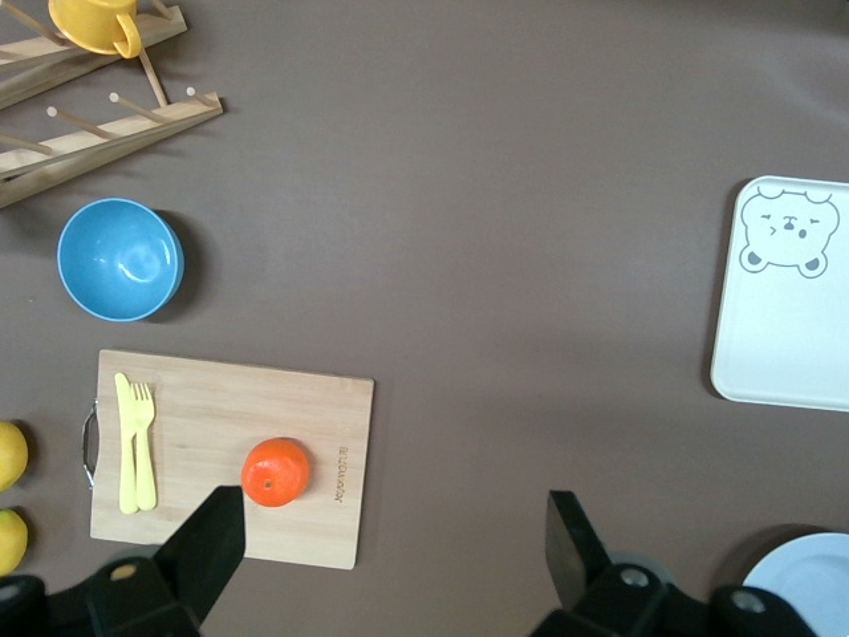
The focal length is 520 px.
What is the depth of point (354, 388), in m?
0.611
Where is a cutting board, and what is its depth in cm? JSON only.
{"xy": [216, 408], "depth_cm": 61.5}
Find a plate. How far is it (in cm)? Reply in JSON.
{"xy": [805, 571], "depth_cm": 63.2}
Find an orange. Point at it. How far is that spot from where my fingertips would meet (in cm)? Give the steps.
Where the fingertips would meet: at (396, 518), depth ≈ 16.4 cm
Orange: at (275, 470), depth ≈ 56.7 cm
Ahead = object depth − fingertip depth = 56.7 − 16.4 = 40.3 cm
Right of the fingertips ≈ -15.9 cm
Down from the fingertips ≈ 9.9 cm
Distance = √(ahead² + right² + down²) = √(40.3² + (-15.9)² + 9.9²) = 44.4 cm
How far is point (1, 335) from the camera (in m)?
0.620
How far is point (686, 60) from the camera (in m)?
0.592
